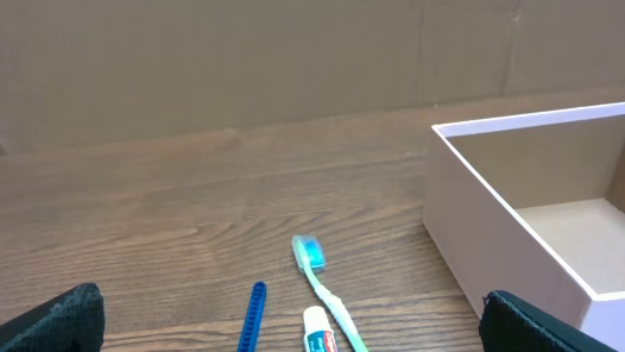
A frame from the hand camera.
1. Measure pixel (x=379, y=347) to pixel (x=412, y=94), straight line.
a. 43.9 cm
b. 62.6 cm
a
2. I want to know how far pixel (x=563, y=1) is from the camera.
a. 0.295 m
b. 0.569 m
b
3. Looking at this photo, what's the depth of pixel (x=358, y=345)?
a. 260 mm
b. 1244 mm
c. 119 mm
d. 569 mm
a
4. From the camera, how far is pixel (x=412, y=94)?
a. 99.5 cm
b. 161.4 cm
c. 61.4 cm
c
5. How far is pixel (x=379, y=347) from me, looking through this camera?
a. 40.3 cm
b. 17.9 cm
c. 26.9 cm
c
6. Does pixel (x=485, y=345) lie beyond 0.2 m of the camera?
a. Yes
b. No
b
